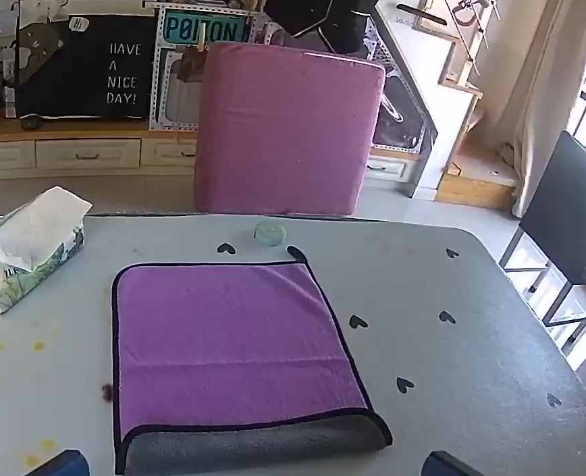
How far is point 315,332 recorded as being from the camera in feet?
2.122

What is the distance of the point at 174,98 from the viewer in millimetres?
2117

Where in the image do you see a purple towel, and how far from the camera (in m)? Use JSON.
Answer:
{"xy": [233, 346], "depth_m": 0.596}

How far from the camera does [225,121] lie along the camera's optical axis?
6.421ft

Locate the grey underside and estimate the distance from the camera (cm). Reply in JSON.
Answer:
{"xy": [257, 445], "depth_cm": 47.4}

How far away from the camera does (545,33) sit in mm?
2668

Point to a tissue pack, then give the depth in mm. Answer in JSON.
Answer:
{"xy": [21, 258], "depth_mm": 561}

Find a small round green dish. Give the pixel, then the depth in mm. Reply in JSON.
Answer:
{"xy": [271, 232], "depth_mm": 796}

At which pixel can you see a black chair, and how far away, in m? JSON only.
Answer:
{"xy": [574, 224], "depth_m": 1.707}

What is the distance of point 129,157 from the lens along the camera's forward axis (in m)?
2.210

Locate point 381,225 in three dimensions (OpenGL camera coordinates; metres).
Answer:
(0.163, 0.025, -0.921)

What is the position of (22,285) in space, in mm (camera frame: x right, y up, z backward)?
(-335, -48, -561)

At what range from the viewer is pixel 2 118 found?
2053 millimetres

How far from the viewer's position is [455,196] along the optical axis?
2829 mm

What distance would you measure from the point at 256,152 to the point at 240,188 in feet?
0.567

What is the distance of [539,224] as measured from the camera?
188.3 centimetres

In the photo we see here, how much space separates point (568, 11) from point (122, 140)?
2.618 meters

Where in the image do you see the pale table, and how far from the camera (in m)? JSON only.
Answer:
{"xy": [493, 359], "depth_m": 0.695}

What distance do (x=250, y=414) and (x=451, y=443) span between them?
0.249m

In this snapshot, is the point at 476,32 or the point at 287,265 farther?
the point at 476,32

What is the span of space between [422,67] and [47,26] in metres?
1.693

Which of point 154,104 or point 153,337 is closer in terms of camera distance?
point 153,337
